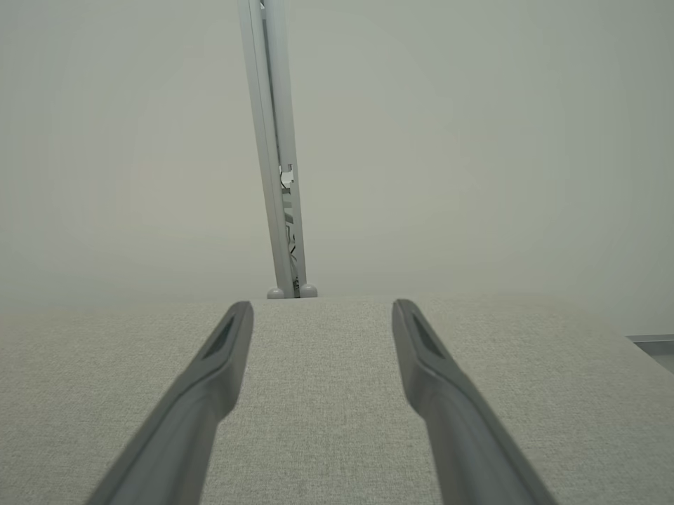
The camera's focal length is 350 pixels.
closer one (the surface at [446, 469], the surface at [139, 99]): The surface at [446, 469]
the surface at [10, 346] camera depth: 35.8 centimetres
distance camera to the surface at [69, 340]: 36.6 centimetres
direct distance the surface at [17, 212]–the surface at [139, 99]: 36.5 centimetres
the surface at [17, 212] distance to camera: 67.7 centimetres
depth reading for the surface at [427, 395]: 8.0 centimetres
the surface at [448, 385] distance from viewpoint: 7.7 centimetres
